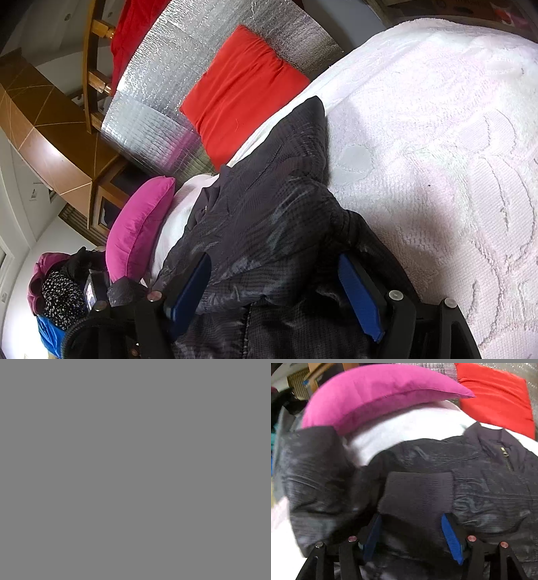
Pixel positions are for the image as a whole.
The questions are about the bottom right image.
Find the distance between the black jacket located at 497,492 and the camera. (Unit: mm) Tell me briefly.
=> Approximately 128 mm.
Checking: how far is the spot at pixel 436,424 from my camera right now in mm? Tell me briefly.
=> Somewhere near 261 mm.
So how far is the spot at pixel 492,432 from the black jacket located at 497,492 in mm? Tell me briefly.
=> That's roughly 190 mm.
